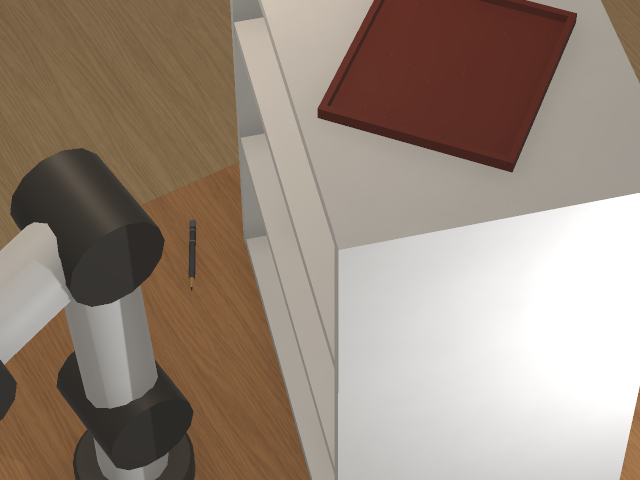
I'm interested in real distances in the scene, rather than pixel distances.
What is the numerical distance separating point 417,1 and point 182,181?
4.881 feet

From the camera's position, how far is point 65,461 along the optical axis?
223.9 cm

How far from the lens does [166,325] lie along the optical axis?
236.0cm

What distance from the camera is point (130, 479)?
216.4 centimetres

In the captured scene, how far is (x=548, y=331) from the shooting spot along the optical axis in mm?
1862

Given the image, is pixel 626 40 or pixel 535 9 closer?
pixel 535 9

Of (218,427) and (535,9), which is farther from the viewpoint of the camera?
(218,427)

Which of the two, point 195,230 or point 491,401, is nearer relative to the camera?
point 491,401

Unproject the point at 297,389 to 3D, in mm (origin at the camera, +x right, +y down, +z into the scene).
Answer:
(-26, 175, 2282)

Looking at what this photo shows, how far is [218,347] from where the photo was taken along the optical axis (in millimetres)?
2339

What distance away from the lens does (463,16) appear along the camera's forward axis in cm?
186.1

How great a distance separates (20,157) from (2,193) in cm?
8.4

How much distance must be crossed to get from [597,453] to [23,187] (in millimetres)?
672

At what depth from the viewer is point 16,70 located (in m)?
3.48

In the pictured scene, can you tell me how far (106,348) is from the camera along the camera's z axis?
6.443 ft

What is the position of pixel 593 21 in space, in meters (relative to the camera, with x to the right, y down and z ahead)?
(0.261, -0.209, 1.861)

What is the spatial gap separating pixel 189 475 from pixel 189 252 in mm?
342
